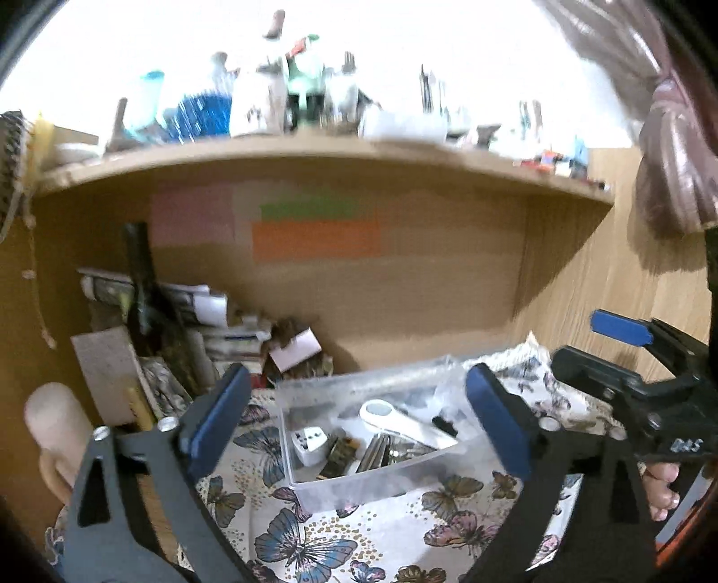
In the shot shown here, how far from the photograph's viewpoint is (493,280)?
51.8cm

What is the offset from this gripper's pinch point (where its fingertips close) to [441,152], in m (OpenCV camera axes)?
(0.069, -0.150, 0.072)

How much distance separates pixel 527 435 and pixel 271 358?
37.8 cm

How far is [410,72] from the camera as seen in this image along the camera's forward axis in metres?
0.321

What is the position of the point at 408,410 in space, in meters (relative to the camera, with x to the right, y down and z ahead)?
(0.074, 0.182, 0.385)

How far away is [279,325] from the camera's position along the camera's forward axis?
1.372 ft

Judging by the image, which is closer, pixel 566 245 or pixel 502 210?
pixel 566 245

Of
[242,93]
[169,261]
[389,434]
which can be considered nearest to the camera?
[242,93]

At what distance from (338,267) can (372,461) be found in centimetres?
29.2

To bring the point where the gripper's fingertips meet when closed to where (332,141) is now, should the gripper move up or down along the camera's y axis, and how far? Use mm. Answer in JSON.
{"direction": "up", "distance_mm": 145}

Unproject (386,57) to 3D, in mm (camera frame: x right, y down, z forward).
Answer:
(48, -408, 354)

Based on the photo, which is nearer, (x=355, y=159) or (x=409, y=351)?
(x=355, y=159)

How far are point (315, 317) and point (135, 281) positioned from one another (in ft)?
0.971

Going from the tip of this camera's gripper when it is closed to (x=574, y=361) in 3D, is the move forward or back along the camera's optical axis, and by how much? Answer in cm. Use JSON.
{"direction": "back", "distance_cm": 2.8}

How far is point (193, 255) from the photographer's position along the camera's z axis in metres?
0.377

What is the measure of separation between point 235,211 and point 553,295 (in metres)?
0.574

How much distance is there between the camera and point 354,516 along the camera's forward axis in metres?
0.212

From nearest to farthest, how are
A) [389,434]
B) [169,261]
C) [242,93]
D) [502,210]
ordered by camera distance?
[242,93] → [389,434] → [169,261] → [502,210]

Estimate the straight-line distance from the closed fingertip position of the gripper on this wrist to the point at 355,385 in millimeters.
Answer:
261

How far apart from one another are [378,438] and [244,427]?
18.0 cm

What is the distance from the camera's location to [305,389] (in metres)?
0.350

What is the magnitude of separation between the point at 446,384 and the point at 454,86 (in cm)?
49.3

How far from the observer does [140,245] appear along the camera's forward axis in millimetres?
205

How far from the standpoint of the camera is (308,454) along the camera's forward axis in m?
0.253

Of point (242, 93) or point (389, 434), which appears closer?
point (242, 93)

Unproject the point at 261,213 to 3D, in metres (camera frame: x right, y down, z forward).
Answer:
(-0.146, -0.115, 0.386)

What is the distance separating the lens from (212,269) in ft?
1.287
